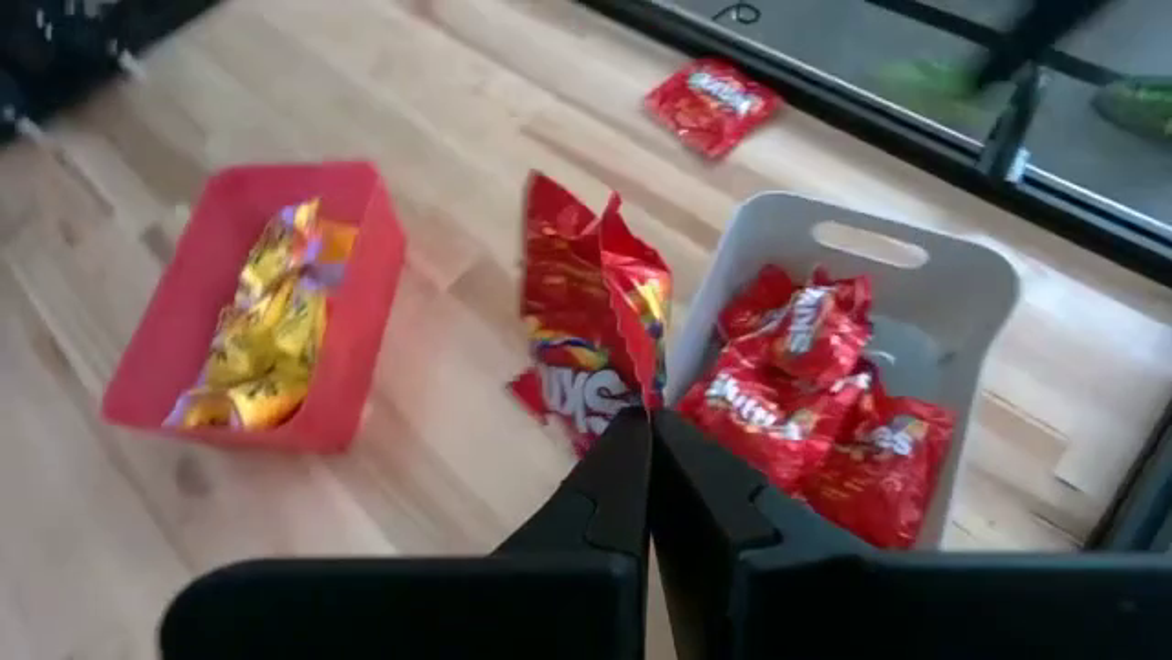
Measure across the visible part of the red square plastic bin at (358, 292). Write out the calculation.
Real size ≈ 13.7 cm
Opposite edges: (163, 272), (383, 330)
Size in pixels = √((383 − 163)² + (330 − 272)²) = 228 px
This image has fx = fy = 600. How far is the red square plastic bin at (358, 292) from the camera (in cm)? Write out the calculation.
Distance = focal length × real size ÷ size in pixels = 600 × 13.7 ÷ 228 = 36.1 cm
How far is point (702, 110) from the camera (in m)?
0.446
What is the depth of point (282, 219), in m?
0.393
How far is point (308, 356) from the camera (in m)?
0.354
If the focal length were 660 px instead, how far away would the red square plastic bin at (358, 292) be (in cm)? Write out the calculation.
Distance = focal length × real size ÷ size in pixels = 660 × 13.7 ÷ 228 = 39.7 cm
